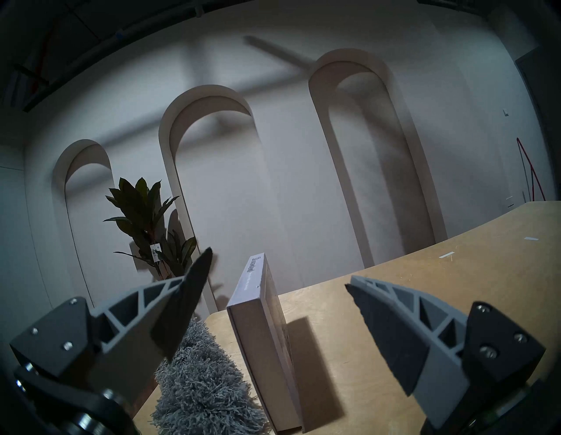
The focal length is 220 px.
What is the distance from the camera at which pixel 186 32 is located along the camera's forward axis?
165.0 cm

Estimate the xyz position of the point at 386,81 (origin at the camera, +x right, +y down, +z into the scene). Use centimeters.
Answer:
(100.8, -125.5, 177.7)

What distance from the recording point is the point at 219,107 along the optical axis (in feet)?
6.028

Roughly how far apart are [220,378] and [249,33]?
90.65 inches

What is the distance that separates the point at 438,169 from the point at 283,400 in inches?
81.70

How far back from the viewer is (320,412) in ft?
0.689

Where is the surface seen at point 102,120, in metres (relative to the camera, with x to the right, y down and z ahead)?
(-1.561, -0.862, 1.640)

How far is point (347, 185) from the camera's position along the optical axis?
1.847 m

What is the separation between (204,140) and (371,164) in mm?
1499

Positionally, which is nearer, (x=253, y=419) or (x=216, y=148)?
(x=253, y=419)

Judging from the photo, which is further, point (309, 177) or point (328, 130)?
point (328, 130)

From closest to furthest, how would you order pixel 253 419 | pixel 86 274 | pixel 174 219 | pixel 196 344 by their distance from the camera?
pixel 253 419 → pixel 196 344 → pixel 174 219 → pixel 86 274

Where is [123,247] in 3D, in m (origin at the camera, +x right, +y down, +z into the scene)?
(-1.402, 0.273, 1.813)

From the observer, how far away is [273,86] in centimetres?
165.5

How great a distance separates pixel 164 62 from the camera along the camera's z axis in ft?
5.412

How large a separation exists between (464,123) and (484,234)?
1.832 metres

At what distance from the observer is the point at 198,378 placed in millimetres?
230

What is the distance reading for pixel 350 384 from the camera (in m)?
0.237

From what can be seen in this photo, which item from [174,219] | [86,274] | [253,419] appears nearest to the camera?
[253,419]

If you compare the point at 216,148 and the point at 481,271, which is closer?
the point at 481,271

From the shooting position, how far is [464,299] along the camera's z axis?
303mm

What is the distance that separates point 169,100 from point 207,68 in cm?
41.8

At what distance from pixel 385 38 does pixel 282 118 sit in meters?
1.291
